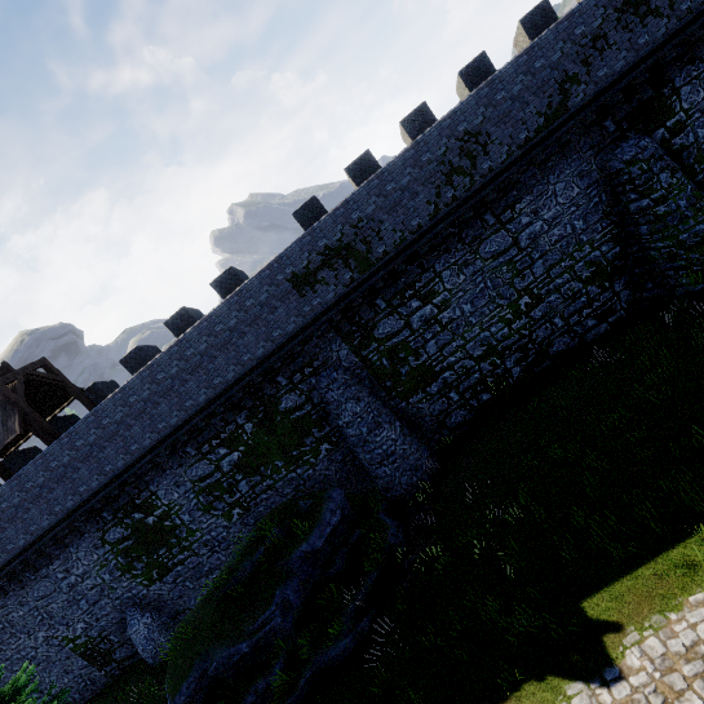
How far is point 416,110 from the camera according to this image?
56.0ft

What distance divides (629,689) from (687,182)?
14653 millimetres

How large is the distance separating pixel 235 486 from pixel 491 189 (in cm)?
1557

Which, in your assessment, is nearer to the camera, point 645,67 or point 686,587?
point 686,587

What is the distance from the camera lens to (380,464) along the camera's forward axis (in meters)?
16.2

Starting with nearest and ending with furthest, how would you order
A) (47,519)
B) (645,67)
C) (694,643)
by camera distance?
(694,643), (645,67), (47,519)

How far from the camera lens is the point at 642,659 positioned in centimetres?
817

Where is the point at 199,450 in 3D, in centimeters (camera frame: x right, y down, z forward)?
(-638, 408, 1736)

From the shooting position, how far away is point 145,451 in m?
16.6

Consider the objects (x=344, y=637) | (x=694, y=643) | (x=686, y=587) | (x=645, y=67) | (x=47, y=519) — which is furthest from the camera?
(x=47, y=519)

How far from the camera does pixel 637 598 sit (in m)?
9.07

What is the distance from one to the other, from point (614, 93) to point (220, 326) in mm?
15652

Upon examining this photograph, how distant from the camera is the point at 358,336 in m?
16.1

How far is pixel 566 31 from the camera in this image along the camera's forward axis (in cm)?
1281

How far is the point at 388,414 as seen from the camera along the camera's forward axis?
16484 millimetres

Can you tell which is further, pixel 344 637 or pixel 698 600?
pixel 344 637

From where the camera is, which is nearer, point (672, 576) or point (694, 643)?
point (694, 643)

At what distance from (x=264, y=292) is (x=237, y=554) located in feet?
30.8

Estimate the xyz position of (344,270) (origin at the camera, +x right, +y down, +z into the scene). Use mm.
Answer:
(-281, -2958, 14819)

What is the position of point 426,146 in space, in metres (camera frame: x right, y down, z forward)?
(2.51, -6.91, 13.66)

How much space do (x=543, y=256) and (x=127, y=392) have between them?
16659mm

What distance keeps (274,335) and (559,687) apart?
12327 millimetres

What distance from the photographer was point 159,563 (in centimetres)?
1906
